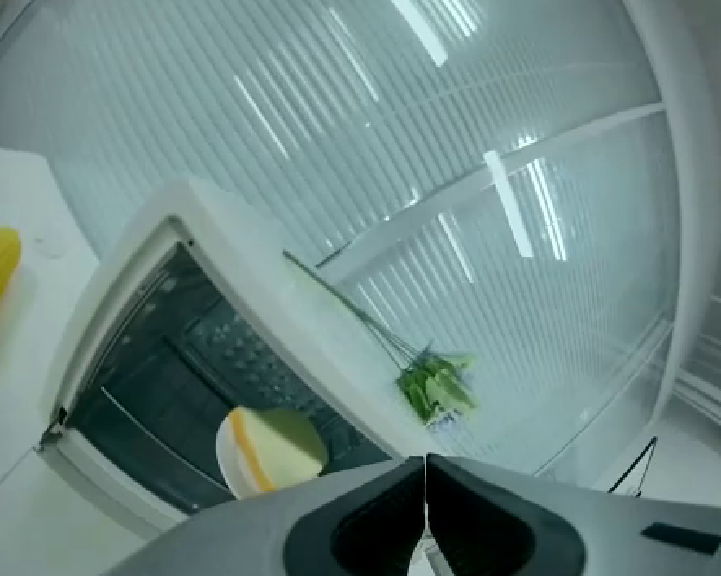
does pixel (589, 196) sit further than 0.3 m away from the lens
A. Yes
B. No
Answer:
A
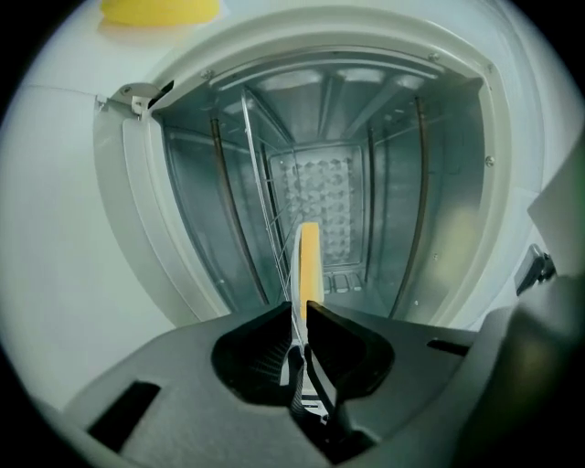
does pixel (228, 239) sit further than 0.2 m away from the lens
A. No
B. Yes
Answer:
A
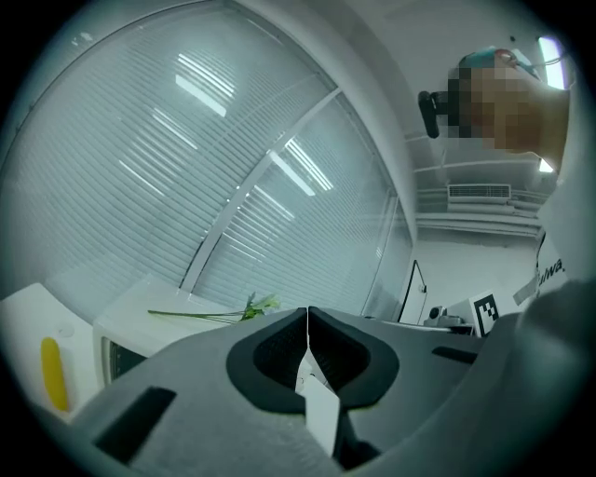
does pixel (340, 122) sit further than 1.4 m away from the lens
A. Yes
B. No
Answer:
B
